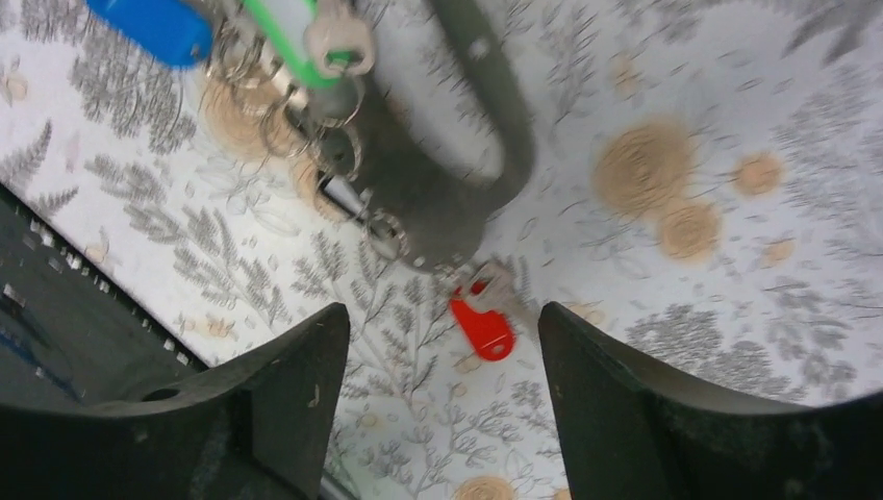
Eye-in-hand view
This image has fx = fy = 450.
Reading the image from its top edge downward, does the blue tag near x=164, y=25 come after the red tag near x=485, y=327? no
Which side of the red tag near x=485, y=327, right or left in the camera view, faces away from the blue tag near x=164, y=25? right
Moving sideways, through which edge could the blue tag near x=164, y=25 leave the frame after the shorter trip: right or left? left
Pushing a blind up over this picture from the bottom, which disappears first: the red tag near x=485, y=327 or the blue tag near x=164, y=25? the red tag
